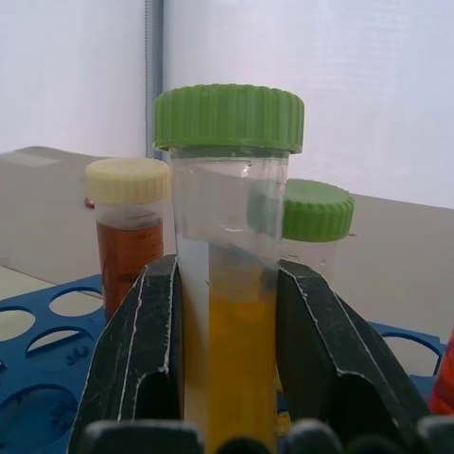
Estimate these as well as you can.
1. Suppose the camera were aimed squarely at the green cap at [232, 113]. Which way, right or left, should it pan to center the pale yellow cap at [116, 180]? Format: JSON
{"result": "left"}
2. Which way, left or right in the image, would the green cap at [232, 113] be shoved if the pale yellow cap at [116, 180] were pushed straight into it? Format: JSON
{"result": "right"}
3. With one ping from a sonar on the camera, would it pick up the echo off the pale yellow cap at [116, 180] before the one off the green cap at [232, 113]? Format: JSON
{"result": "no"}
